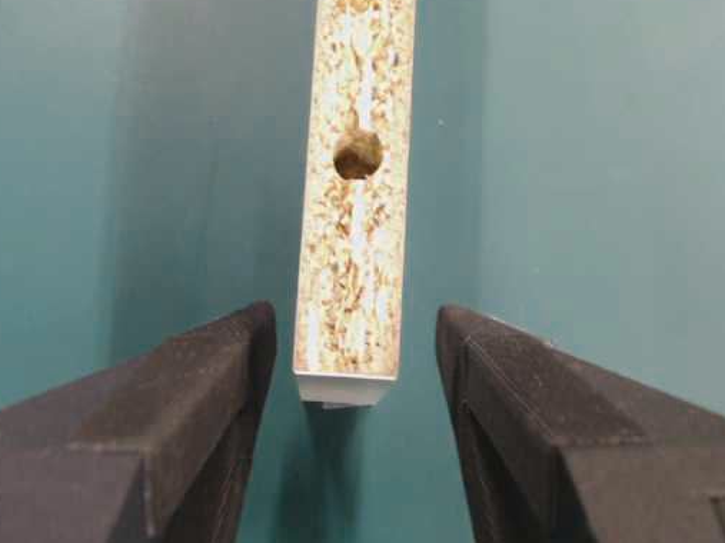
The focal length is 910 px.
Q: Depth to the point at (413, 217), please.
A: About 7 inches
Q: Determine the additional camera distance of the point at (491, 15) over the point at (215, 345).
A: About 3 inches
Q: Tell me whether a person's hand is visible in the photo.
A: No, none is visible.
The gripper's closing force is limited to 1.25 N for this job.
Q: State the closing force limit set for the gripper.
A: The closing force limit is 1.25 N.
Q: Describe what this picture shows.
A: Two dark gripper fingers are open on either side of the end of a pale, brown-speckled bar with holes in it, against a blue-green surface.
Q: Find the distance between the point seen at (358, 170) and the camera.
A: About 6 inches
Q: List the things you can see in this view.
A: A long, pale, speckled bar with holes, two dark gripper fingers and a plain blue-green surface.
